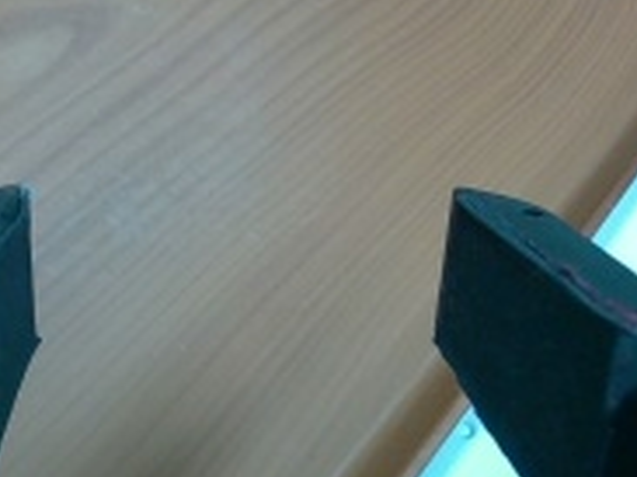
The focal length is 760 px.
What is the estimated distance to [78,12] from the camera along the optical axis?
18.1cm

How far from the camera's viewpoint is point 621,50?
0.241m

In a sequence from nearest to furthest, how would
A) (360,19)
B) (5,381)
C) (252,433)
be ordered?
(5,381)
(252,433)
(360,19)

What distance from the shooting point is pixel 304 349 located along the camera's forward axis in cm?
16.1

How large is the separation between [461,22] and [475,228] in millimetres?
142

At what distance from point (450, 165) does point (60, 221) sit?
0.098 m

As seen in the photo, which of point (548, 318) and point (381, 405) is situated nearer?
point (548, 318)

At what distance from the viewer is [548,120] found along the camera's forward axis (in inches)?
8.56

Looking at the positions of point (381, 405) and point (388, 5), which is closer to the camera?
point (381, 405)

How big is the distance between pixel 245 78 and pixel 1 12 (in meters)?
0.063

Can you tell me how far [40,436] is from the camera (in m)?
0.133

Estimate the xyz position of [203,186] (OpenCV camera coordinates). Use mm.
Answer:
(-26, -12, 171)

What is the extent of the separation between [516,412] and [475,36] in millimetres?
153

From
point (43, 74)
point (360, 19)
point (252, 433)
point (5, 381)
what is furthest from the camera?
point (360, 19)

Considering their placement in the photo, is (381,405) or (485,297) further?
(381,405)

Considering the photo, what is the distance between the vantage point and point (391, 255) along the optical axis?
0.180 meters

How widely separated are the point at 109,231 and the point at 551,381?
10.0cm

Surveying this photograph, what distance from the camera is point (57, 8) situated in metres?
0.179

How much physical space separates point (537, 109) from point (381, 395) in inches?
3.88

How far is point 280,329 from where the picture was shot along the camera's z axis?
0.161m

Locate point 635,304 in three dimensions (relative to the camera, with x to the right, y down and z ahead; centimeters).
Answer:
(3.0, 0.6, 8.0)

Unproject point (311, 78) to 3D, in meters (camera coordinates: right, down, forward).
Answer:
(-0.002, -0.041, 0.197)

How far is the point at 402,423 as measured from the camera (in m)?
0.160
